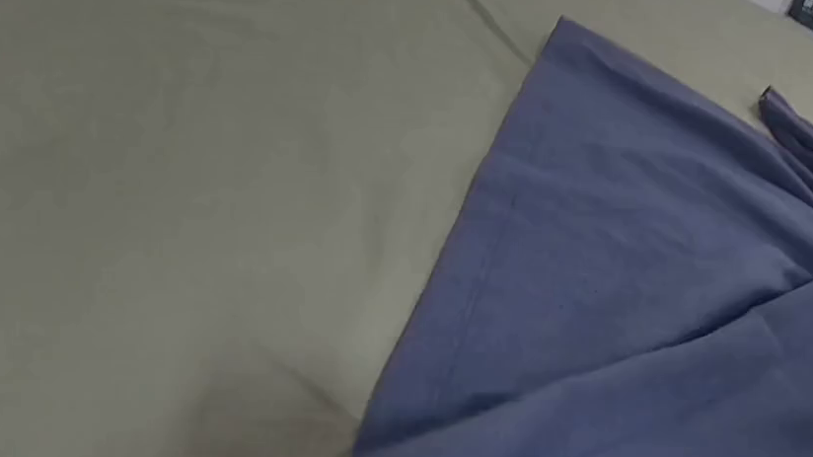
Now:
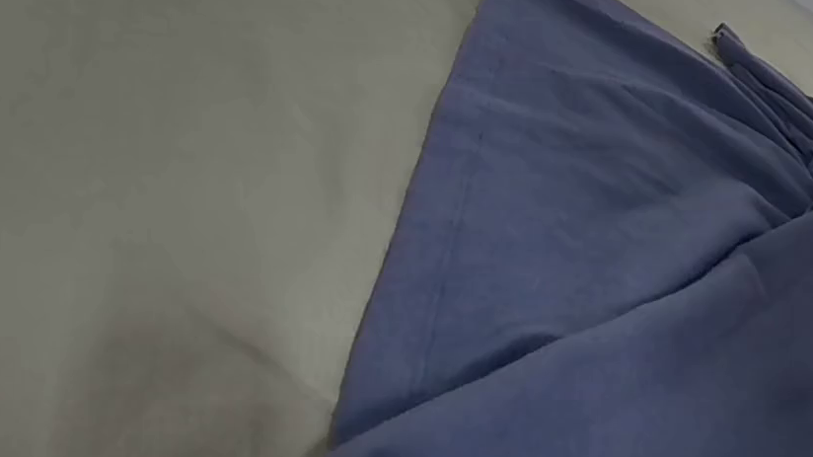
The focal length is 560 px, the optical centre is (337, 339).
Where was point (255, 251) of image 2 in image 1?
[304, 296]
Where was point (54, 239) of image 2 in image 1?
[140, 276]
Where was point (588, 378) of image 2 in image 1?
[583, 416]
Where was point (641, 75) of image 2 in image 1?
[675, 142]
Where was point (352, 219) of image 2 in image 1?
[389, 273]
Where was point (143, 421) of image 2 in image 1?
[201, 425]
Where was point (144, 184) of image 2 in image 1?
[217, 235]
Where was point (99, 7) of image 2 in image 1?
[184, 77]
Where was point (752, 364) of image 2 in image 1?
[752, 412]
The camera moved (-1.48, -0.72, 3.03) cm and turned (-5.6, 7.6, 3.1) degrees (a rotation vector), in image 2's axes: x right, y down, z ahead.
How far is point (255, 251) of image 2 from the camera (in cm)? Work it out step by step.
In image 1: (304, 296)
Lens distortion: small
With the camera's turn undone = (304, 296) rotated by (5.6, -7.6, -3.1) degrees = (224, 243)
Shift in x = 224 - 255 = -31 px
Pixels from centre = 224 - 337 = -113 px
Depth = (focal length · move right - pixels from centre · move ahead) / shift = (560 · (-1.48) - (-113) · 3.03) / (-31) = (-828.8 - (-342.39)) / (-31) = -486.41 / (-31) = 15.7 cm
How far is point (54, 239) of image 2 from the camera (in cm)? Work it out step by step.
In image 1: (140, 276)
Lens distortion: too large to triangulate
Depth by eye ≈ 15.2 cm
